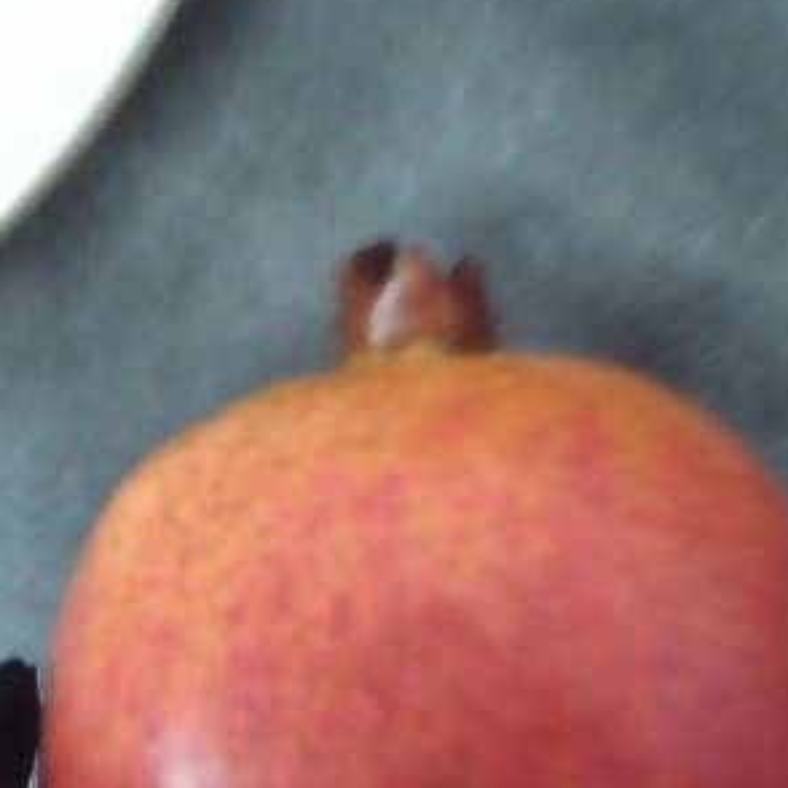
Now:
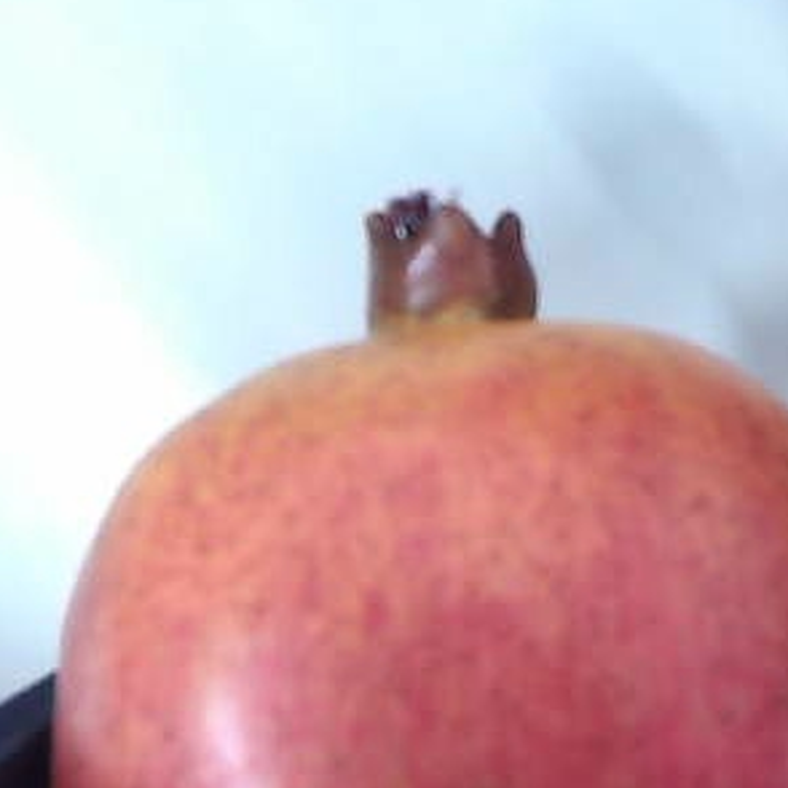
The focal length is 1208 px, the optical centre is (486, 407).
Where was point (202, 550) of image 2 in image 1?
moved
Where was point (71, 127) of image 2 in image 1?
out of view
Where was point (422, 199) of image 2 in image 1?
moved
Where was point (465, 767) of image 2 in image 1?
moved
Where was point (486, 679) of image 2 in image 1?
moved
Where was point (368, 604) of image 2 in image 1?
moved
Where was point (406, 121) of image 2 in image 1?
out of view
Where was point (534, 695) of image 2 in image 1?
moved
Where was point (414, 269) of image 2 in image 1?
moved
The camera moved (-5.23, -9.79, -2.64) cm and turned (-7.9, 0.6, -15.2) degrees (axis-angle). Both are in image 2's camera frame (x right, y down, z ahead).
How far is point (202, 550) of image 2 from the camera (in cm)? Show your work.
In image 1: it moved, so can't triangulate
Depth by eye ≈ 9.2 cm
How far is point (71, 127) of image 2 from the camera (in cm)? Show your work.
In image 1: out of view, so can't triangulate
Depth by eye ≈ 18.2 cm
